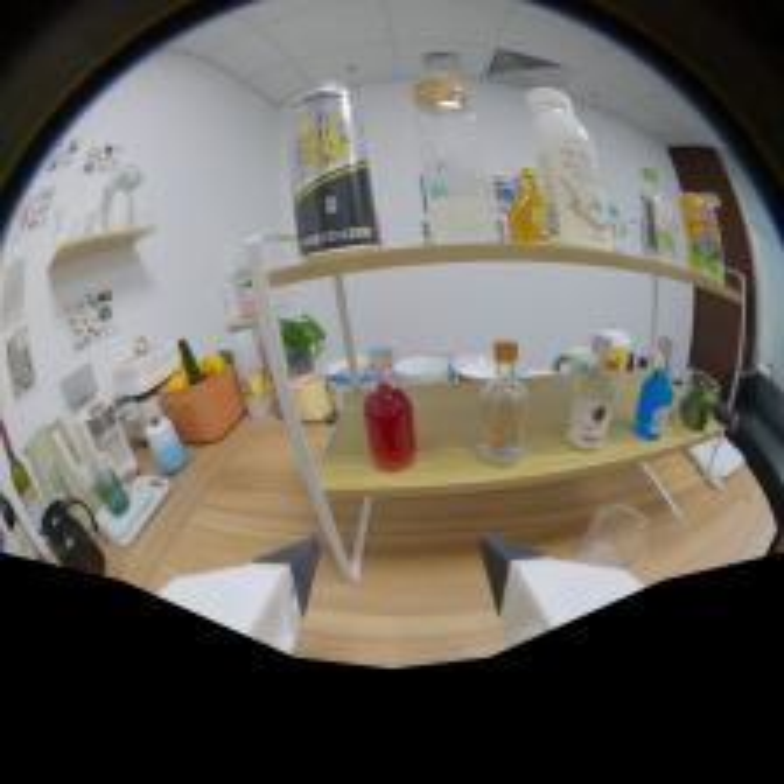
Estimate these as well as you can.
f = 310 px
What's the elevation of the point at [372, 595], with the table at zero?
0.0 cm
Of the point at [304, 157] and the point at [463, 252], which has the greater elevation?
the point at [304, 157]
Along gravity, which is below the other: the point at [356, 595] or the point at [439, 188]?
the point at [356, 595]
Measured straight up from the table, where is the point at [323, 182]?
37.9 cm
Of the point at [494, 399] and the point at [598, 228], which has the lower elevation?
the point at [494, 399]
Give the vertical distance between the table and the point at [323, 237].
34.2 cm
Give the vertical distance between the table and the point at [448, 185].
36.8 cm
